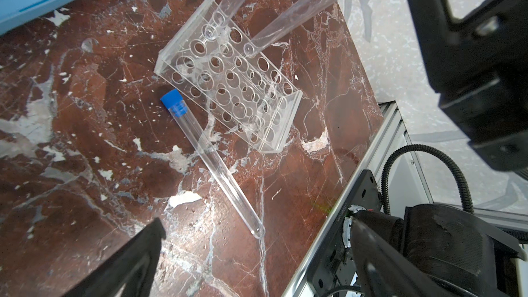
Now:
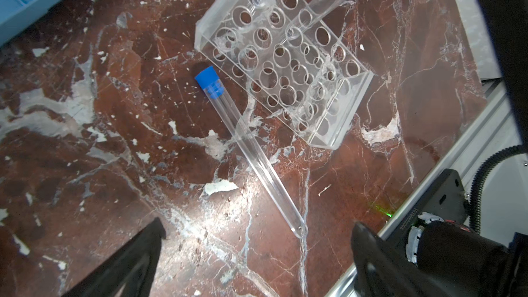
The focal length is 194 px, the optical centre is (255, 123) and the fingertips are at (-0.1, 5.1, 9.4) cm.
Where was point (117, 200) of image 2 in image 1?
[75, 221]
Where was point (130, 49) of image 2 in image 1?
[95, 71]
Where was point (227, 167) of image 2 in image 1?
[190, 179]
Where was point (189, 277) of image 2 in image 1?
[153, 295]
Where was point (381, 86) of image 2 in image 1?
[313, 107]
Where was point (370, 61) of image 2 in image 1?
[303, 88]
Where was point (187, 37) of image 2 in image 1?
[152, 63]
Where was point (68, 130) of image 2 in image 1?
[18, 151]
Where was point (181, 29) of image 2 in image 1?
[146, 56]
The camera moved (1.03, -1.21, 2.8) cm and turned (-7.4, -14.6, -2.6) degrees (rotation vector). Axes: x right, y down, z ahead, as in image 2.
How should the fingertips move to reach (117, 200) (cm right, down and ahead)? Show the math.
Match in image 1: (75, 221)
Lens distortion: small
With the camera's turn undone = (75, 221) rotated by (7.4, 14.6, 2.6) degrees = (154, 173)
Parallax in x = 154 - 117 = 37 px
Pixels from centre = 154 - 255 = -101 px
Depth = (focal length * move right - pixels from centre * move ahead) / parallax = (194 * 1.03 - (-101) * 2.8) / 37 = (199.82 - (-282.8)) / 37 = 482.62 / 37 = 13.0 cm
Right of the camera ~ -9.2 cm
Down from the camera ~ 4.8 cm
From the fingertips = (right, down, depth) - fingertips = (-9.2, 4.8, 13.0) - (-0.1, 5.1, 9.4) = (-9.1, -0.3, 3.6) cm
Would the fingertips close on that exact spot? no
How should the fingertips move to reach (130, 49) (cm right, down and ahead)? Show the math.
Match in image 1: (95, 71)
Lens distortion: small
With the camera's turn undone = (95, 71) rotated by (7.4, 14.6, 2.6) degrees = (163, 48)
Parallax in x = 163 - 130 = 33 px
Pixels from centre = 163 - 255 = -92 px
Depth = (focal length * move right - pixels from centre * move ahead) / parallax = (194 * 1.03 - (-92) * 2.8) / 33 = (199.82 - (-257.6)) / 33 = 457.42 / 33 = 13.9 cm
Right of the camera ~ -9.0 cm
Down from the camera ~ -5.0 cm
From the fingertips = (right, down, depth) - fingertips = (-9.0, -5.0, 13.9) - (-0.1, 5.1, 9.4) = (-8.9, -10.1, 4.5) cm
Would the fingertips close on that exact spot? no
